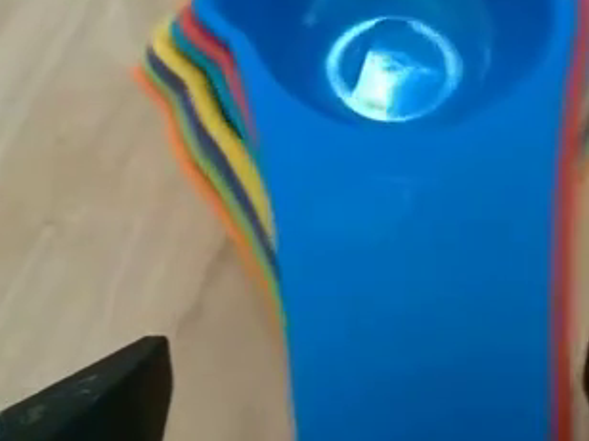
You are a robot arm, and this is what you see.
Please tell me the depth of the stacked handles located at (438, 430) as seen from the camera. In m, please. around 0.077m
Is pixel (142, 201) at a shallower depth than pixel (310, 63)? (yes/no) no
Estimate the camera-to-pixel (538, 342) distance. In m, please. around 0.078m
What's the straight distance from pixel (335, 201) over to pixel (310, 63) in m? around 0.028m
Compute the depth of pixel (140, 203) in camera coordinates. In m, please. around 0.165m
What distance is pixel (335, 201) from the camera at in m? around 0.085m
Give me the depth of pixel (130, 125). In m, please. around 0.174m
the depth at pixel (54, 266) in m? around 0.160m
